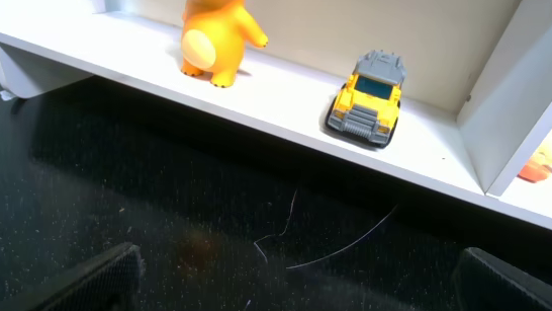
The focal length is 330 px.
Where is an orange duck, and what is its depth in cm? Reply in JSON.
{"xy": [215, 35], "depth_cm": 31.5}
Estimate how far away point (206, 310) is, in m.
0.243
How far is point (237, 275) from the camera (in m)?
0.274
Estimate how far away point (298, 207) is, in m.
0.363
